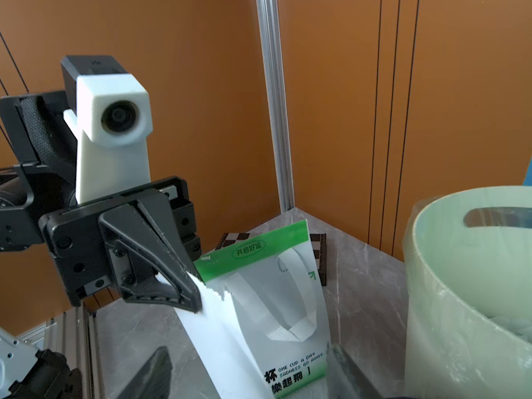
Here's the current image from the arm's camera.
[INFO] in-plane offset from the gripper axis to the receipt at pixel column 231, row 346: left 11mm and down 38mm
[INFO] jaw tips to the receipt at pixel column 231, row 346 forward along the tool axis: 34mm
